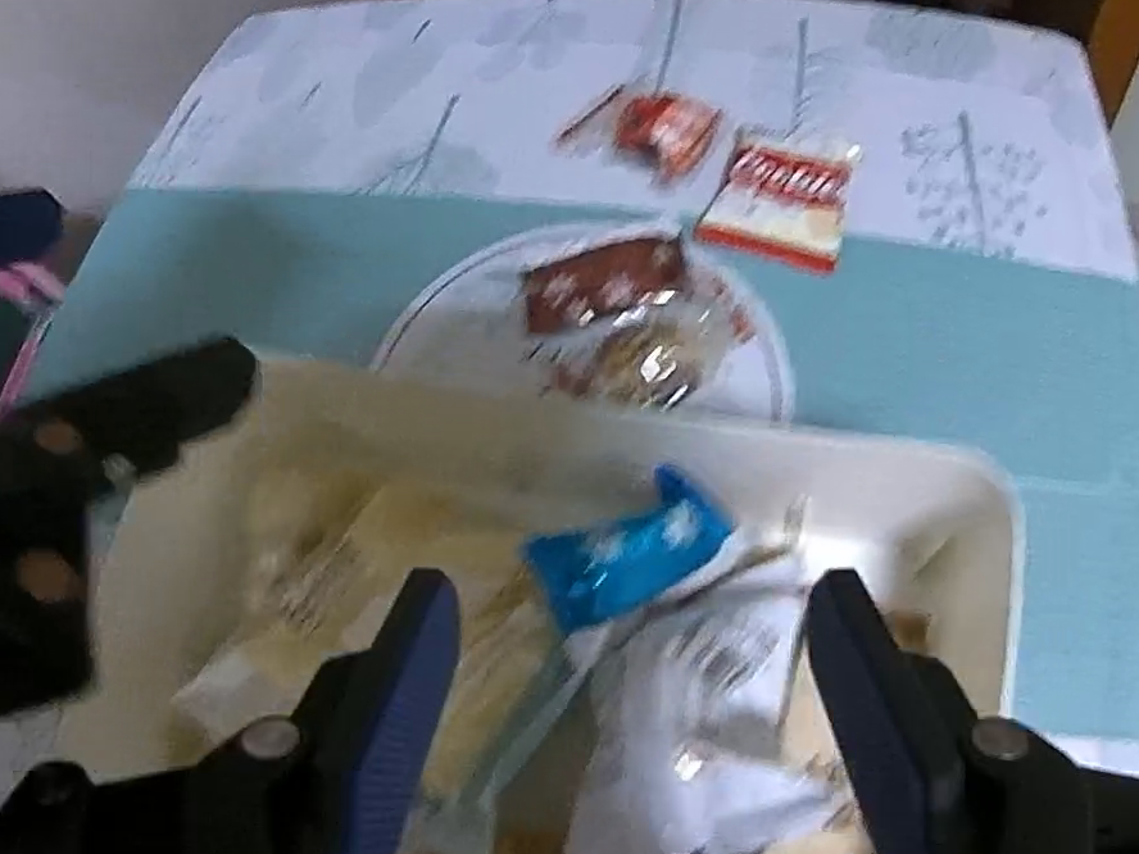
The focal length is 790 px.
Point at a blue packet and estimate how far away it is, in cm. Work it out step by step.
Location: (630, 545)
Edge pixels: (544, 598), (716, 503)
Span in pixels = √((716 − 544)² + (598 − 503)²) = 196 px
Real span ≈ 7.0 cm
Distance from the camera = focal length × real span ÷ span in pixels = 790 × 7.0 ÷ 196 = 28.2 cm
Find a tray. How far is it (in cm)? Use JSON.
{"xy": [989, 526], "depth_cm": 23.5}
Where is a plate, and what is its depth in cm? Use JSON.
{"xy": [425, 321], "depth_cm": 39.0}
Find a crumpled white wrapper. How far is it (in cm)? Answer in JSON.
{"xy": [720, 731], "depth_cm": 22.0}
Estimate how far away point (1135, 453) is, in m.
0.310
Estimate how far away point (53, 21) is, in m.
0.788
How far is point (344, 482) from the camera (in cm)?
31.2
